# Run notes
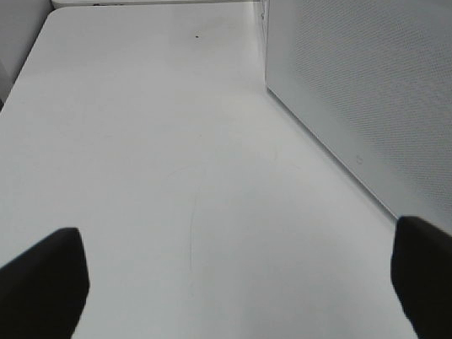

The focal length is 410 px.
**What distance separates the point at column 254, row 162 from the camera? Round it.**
18 inches.

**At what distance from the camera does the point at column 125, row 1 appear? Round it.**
28 inches.

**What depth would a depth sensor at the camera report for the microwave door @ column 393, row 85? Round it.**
13 inches.

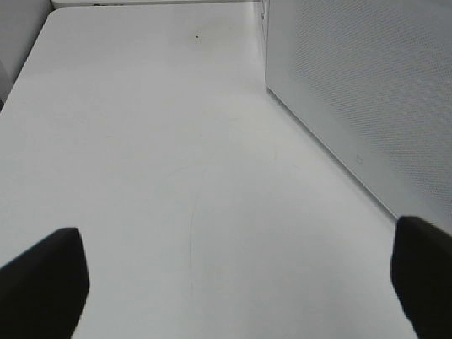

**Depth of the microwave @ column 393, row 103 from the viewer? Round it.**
13 inches.

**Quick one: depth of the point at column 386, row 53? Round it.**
13 inches.

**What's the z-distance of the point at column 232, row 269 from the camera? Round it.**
15 inches.

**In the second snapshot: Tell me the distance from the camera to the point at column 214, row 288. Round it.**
15 inches.

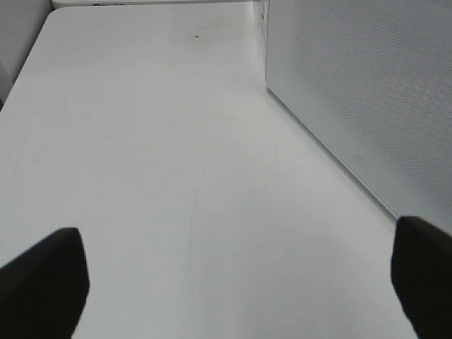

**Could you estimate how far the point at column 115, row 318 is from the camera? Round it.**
14 inches.

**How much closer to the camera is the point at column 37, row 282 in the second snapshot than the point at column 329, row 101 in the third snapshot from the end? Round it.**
13 inches.

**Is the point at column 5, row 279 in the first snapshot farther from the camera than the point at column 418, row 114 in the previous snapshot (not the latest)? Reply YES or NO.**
NO.

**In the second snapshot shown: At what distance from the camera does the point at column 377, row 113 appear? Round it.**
14 inches.

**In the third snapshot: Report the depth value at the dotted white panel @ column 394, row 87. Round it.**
13 inches.

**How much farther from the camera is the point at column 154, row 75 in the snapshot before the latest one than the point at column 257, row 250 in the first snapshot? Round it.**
7 inches.

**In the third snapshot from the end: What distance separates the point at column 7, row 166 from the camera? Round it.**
19 inches.

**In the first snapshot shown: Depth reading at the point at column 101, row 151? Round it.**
19 inches.

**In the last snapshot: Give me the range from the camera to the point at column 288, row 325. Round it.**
14 inches.

